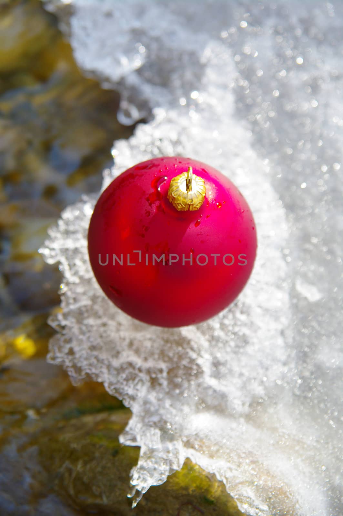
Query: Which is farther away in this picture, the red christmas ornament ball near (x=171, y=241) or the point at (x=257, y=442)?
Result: The point at (x=257, y=442) is further away.
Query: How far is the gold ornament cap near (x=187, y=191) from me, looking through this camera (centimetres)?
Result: Depth: 22.6 cm.
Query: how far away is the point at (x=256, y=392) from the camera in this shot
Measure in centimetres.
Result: I'd estimate 30.0 cm.
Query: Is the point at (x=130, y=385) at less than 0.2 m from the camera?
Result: no
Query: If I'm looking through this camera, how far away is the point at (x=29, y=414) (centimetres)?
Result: Somewhere near 31.8 cm.
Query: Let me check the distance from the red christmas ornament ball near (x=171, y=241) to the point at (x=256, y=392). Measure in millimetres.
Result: My estimate is 101 mm.
